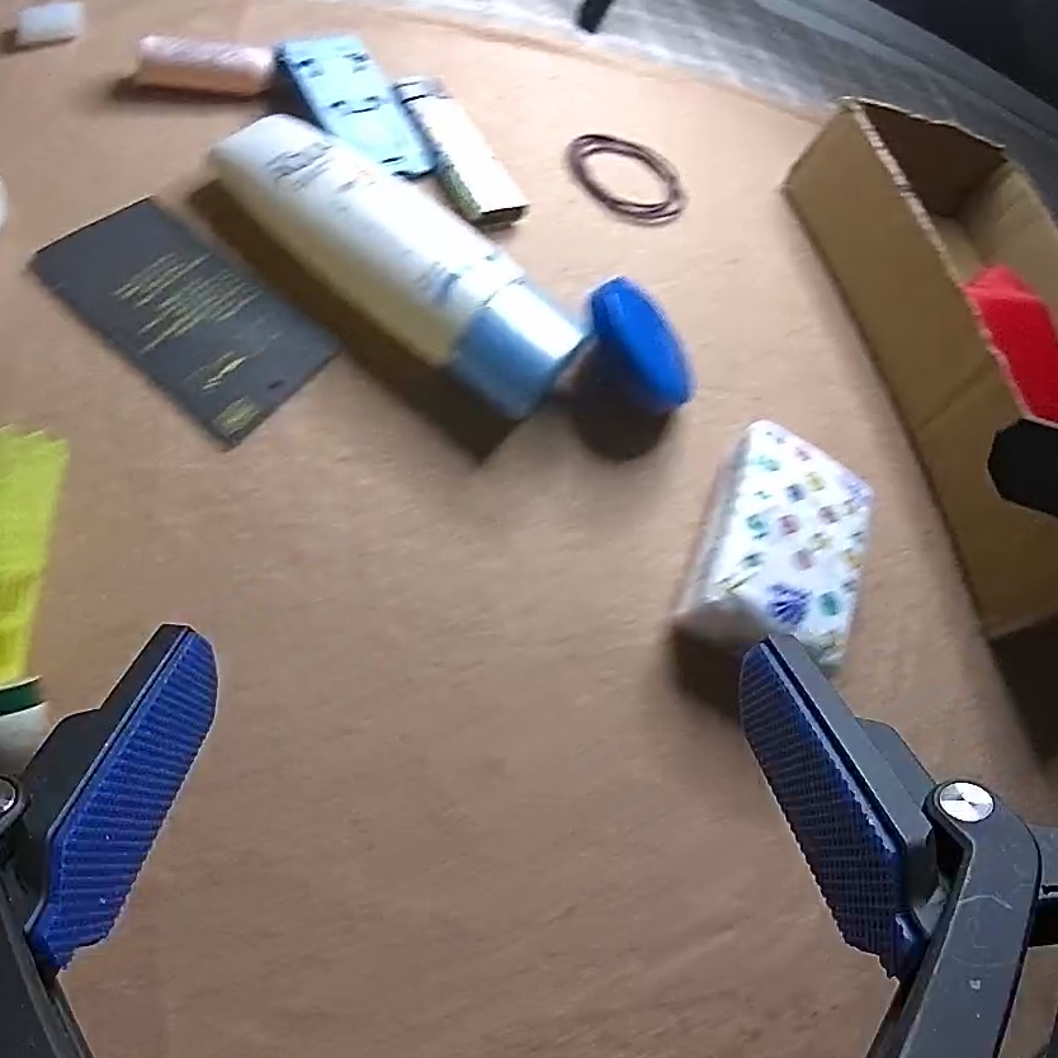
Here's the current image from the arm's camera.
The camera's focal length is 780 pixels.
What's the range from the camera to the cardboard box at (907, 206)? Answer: Roughly 29.5 centimetres.
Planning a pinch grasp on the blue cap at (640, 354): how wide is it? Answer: 4.8 centimetres or so.
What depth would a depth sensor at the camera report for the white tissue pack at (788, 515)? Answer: It's 23.2 centimetres away.
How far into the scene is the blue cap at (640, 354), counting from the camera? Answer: Maybe 24.6 centimetres.
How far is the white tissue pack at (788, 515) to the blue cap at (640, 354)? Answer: Approximately 7.0 centimetres.
